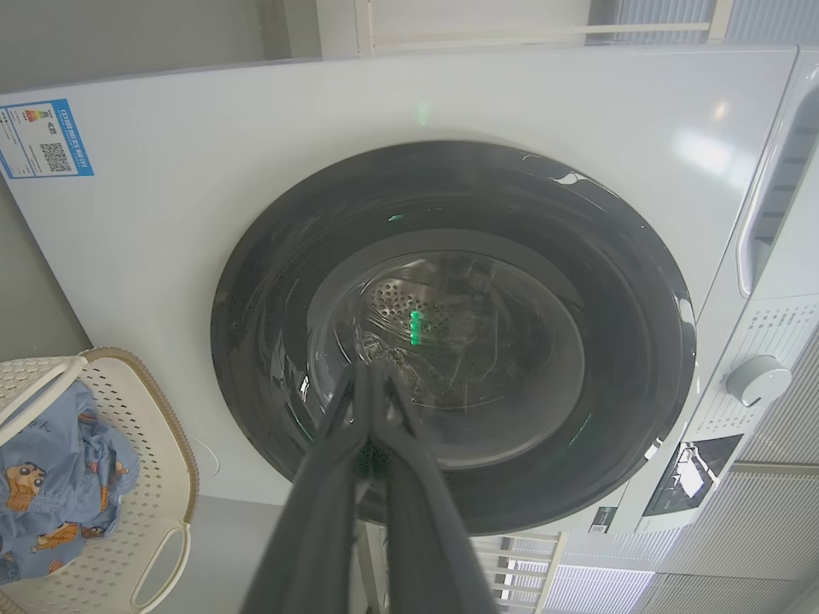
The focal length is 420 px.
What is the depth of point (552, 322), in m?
0.41
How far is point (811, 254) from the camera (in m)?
0.32
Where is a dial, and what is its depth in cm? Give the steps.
Location: (757, 379)
Edges: (738, 401), (778, 361)
Apparent size = sqrt((778 - 738)^2 + (401 - 361)^2) = 57 px
Actual size: about 4.9 cm
Distance from the camera = focal length * actual size / apparent size = 420 * 4.9 / 57 = 36.1 cm
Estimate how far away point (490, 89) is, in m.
0.30
